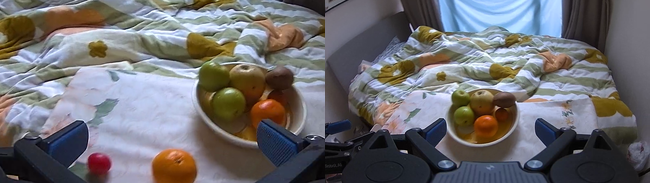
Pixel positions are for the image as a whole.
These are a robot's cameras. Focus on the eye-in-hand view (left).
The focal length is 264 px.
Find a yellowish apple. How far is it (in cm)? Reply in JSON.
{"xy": [247, 78], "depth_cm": 40.1}
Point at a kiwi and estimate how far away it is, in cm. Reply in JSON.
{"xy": [279, 77], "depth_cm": 40.3}
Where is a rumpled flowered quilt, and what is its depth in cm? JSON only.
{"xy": [101, 28], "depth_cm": 93.3}
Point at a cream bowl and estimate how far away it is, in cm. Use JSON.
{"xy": [298, 112], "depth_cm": 39.2}
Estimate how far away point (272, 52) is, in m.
0.915
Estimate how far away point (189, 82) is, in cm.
48.3
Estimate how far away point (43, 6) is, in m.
0.978
